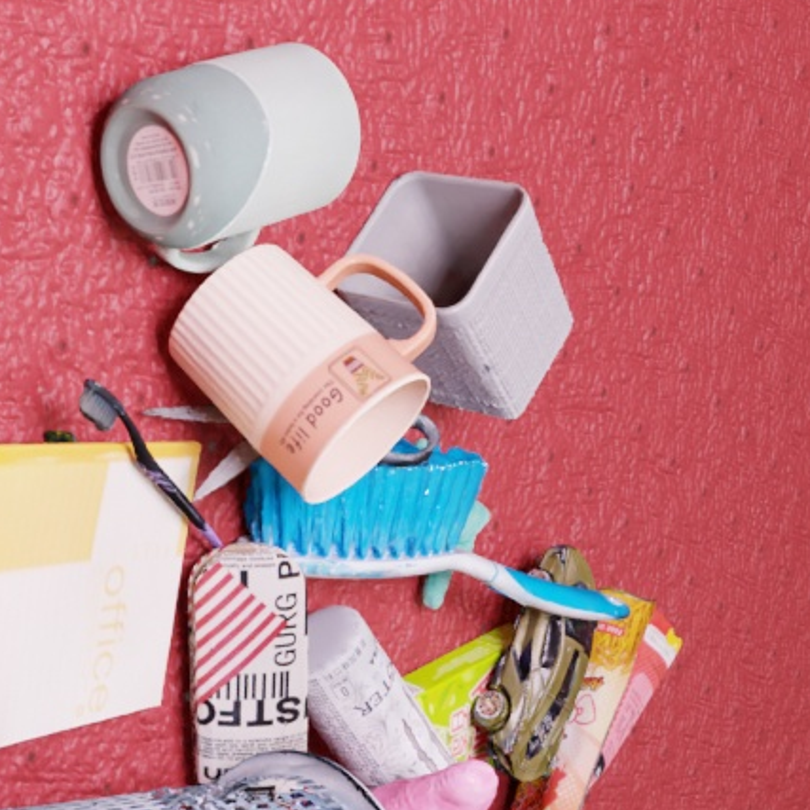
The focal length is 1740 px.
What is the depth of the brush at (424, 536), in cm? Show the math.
Opposite edges: (255, 540), (619, 600)
True size parallel to the image plane: about 21.5 cm
Size in the image = sqrt((619 - 255)^2 + (600 - 540)^2) = 369 px
Distance from the camera = focal length * true size / size in the image = 1740 * 21.5 / 369 = 101.4 cm
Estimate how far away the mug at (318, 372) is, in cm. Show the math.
Opposite edges: (210, 274), (389, 452)
True size parallel to the image plane: about 12.6 cm
Size in the image = sqrt((389 - 210)^2 + (452 - 274)^2) = 252 px
Distance from the camera = focal length * true size / size in the image = 1740 * 12.6 / 252 = 87.0 cm
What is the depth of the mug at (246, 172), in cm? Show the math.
Opposite edges: (116, 211), (346, 79)
True size parallel to the image plane: about 12.8 cm
Size in the image = sqrt((346 - 116)^2 + (211 - 79)^2) = 265 px
Distance from the camera = focal length * true size / size in the image = 1740 * 12.8 / 265 = 84.0 cm
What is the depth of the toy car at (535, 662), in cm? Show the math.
Opposite edges: (579, 551), (499, 769)
True size parallel to the image plane: about 15.0 cm
Size in the image = sqrt((579 - 499)^2 + (769 - 551)^2) = 232 px
Distance from the camera = focal length * true size / size in the image = 1740 * 15.0 / 232 = 112.5 cm
